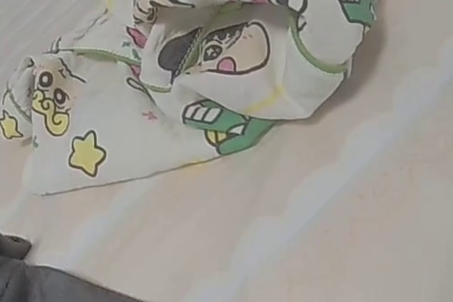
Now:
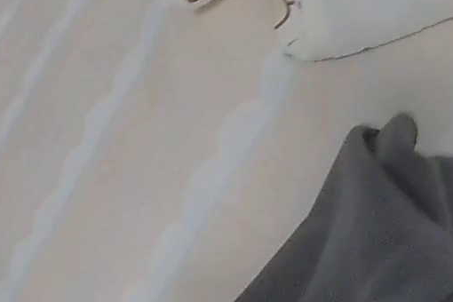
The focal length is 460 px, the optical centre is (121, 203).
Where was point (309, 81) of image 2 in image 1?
[25, 205]
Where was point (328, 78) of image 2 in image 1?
[31, 206]
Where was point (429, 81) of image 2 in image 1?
[62, 222]
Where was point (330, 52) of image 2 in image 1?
[33, 191]
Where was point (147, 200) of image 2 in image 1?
out of view
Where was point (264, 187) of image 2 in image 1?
out of view
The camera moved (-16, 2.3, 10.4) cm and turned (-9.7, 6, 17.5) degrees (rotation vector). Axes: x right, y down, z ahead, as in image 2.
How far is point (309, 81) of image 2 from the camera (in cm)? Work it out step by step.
Match in image 1: (25, 205)
Lens distortion: too large to triangulate
Estimated depth ~ 16.1 cm
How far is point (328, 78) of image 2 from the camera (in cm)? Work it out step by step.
Match in image 1: (31, 206)
Lens distortion: too large to triangulate
Estimated depth ~ 15.7 cm
